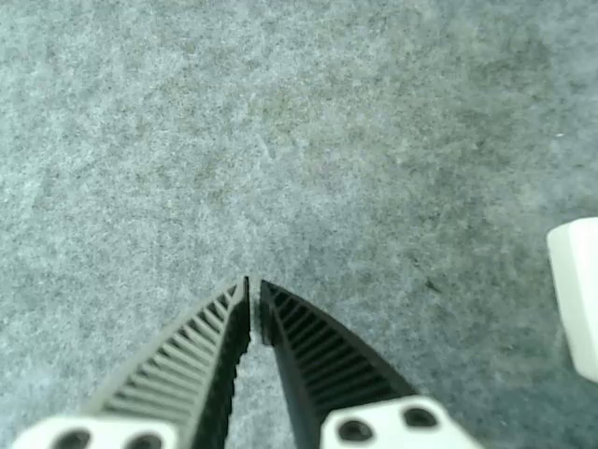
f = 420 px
(1) Work out how far the white block @ column 578, row 295 is from the camera's viewpoint. I need it in cm. Return JSON.
Solution: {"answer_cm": 12.6}
(2) Is the surface at column 576, row 302 less than 8.7 cm out from the lens? Return JSON.
Solution: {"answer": false}
(3) Measure the straight-line distance from the surface at column 511, row 206 to the white block @ column 578, row 295. I need it in cm. Return JSON.
Solution: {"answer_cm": 3.7}
(4) Taking depth into account, what's the distance between the surface at column 576, row 302 and the surface at column 57, row 79? I need it in cm. Return JSON.
Solution: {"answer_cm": 21.9}
(5) Which is the more faraway one, the surface at column 57, row 79 or the surface at column 375, row 412? Return JSON.
Solution: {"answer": "surface at column 57, row 79"}
(6) Say the depth of the surface at column 511, row 206. I need it in cm. Return JSON.
Solution: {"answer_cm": 14.9}
